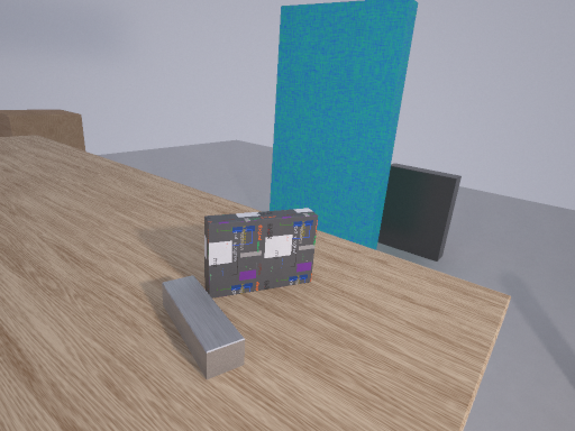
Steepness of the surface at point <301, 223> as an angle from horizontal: 90 degrees
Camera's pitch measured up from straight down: 70 degrees
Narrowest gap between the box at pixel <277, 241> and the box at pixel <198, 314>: 1.4 centimeters
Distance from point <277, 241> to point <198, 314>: 13.0 centimeters
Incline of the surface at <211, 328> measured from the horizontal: 0 degrees
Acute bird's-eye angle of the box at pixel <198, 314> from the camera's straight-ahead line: 35 degrees
